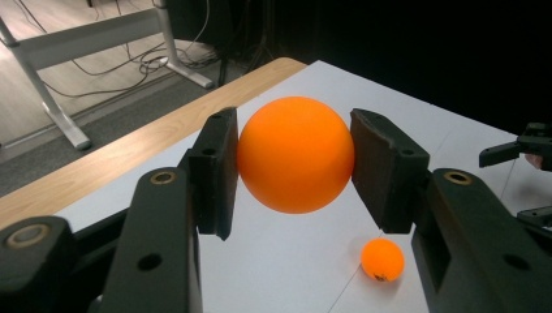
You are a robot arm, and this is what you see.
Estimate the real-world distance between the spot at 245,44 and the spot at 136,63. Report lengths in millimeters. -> 874
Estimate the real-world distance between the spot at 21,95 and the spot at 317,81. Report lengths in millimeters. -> 2029
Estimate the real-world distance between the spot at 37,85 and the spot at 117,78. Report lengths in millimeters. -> 544
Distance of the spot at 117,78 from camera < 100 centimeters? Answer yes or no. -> no
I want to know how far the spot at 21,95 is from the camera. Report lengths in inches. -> 67.9
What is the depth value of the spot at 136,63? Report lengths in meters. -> 2.064
